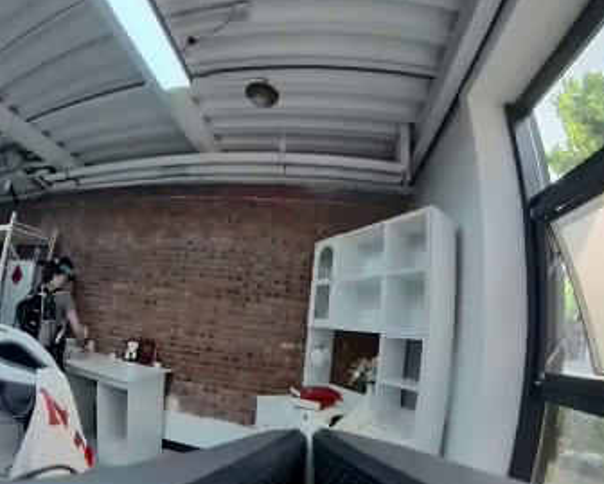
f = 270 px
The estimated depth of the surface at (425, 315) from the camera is 3.8 feet.
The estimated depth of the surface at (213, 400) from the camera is 6.7 feet.
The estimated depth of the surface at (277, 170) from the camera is 7.7 feet.
